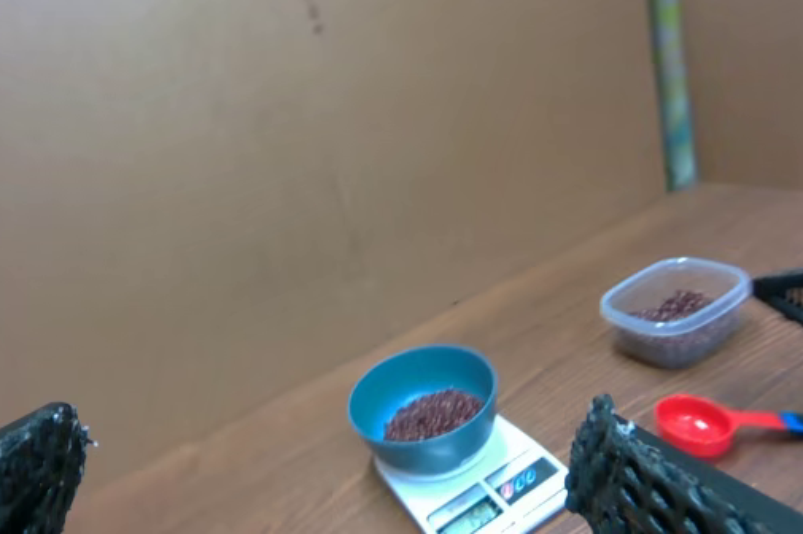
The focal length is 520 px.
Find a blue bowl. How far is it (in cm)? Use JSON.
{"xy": [430, 369], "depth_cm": 64.6}
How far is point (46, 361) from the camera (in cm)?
73.2
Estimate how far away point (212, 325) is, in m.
0.80
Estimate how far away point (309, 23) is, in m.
0.77
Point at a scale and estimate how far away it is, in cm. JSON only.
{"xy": [500, 495], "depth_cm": 51.6}
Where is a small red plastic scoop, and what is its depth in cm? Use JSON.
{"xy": [698, 423], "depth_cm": 51.7}
